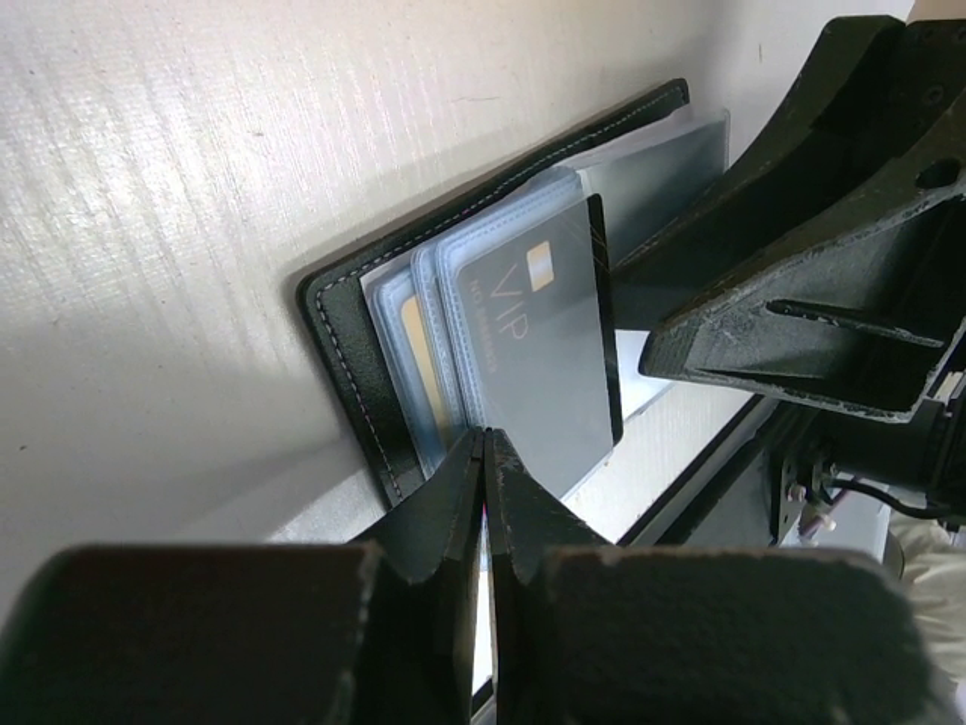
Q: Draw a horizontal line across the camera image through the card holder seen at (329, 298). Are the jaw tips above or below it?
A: Below
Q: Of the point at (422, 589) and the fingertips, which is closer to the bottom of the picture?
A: The point at (422, 589)
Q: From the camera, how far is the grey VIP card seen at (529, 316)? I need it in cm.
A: 14.3 cm
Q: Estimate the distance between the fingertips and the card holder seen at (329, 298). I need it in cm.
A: 5.4 cm
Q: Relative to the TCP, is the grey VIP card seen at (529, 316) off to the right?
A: Yes
